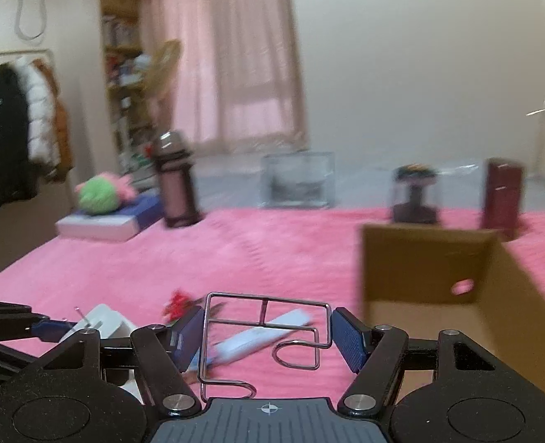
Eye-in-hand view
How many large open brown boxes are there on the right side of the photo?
There is one large open brown box.
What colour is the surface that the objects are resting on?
Pink
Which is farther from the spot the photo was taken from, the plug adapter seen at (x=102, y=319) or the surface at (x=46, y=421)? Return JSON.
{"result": "plug adapter seen at (x=102, y=319)"}
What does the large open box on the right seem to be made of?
It seems to be made of cardboard.
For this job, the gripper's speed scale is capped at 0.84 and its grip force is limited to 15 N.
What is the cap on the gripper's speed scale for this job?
0.84
